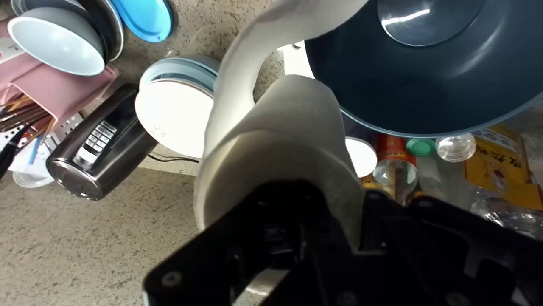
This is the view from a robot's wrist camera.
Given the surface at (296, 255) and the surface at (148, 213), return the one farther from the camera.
surface at (148, 213)
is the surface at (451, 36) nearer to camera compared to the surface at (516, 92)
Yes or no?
No.
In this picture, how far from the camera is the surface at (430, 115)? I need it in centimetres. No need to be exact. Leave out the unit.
45
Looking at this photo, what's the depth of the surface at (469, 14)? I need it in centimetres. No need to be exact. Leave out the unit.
43
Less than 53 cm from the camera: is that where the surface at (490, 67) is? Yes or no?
Yes.
